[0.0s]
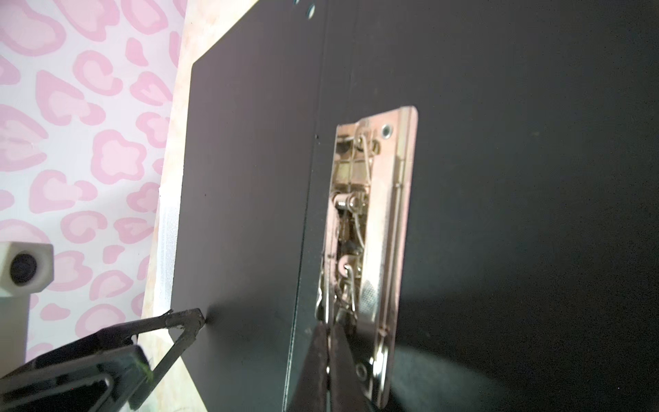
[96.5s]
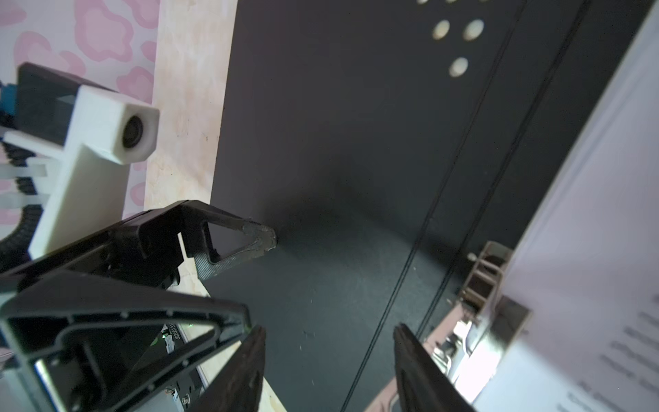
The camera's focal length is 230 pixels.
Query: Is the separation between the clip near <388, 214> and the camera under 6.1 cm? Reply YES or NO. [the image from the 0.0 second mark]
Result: NO.
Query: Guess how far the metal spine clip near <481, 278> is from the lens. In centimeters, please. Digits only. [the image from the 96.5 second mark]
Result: 10.5
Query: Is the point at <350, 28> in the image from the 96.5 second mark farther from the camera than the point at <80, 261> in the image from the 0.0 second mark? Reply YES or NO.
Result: NO.
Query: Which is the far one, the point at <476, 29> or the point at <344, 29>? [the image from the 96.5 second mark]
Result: point at <344, 29>
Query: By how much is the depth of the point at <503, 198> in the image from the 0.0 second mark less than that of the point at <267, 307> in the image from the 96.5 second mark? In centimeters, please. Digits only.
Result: 15.5
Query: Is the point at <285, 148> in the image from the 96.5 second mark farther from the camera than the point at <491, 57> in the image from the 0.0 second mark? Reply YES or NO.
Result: YES.
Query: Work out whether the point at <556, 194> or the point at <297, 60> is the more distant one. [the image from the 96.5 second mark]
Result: point at <297, 60>
